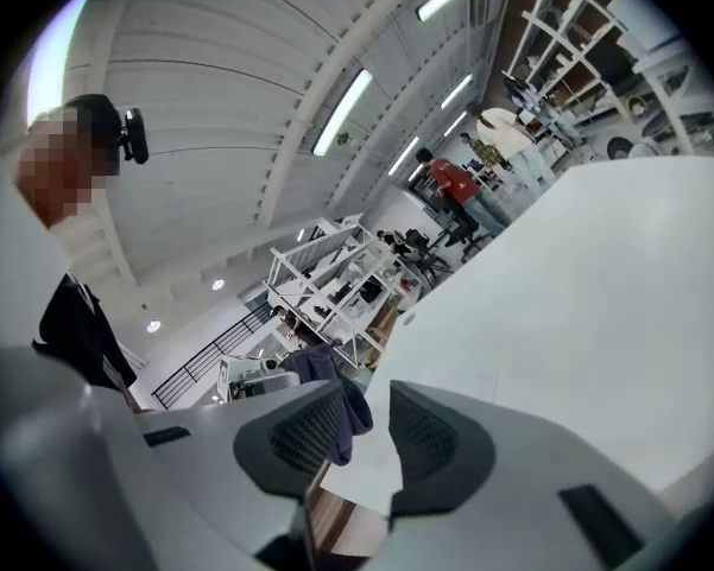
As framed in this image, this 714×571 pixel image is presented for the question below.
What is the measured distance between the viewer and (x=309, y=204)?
3739 mm

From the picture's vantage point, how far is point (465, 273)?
506 mm

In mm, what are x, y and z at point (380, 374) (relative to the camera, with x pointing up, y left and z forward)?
(-278, -73, 518)

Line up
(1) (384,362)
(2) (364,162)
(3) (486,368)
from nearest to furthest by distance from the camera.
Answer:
(3) (486,368), (1) (384,362), (2) (364,162)

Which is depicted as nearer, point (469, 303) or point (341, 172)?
point (469, 303)

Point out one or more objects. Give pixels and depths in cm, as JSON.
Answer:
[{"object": "cloth", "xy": [326, 370], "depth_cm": 20.5}]

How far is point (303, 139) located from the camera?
219.3cm

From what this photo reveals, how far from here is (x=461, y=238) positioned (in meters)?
2.515

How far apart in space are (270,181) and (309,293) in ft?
5.814

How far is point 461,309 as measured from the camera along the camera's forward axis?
15.85 inches

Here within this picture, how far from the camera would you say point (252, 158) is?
1801 millimetres

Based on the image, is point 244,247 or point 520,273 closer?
point 520,273

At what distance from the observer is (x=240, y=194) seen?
2.076 m

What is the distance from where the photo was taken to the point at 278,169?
2.150m

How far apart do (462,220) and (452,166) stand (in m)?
0.783

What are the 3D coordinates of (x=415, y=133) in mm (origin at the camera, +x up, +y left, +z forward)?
(4501, -1666, 4250)

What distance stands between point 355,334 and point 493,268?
1853mm

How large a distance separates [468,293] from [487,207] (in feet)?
7.979
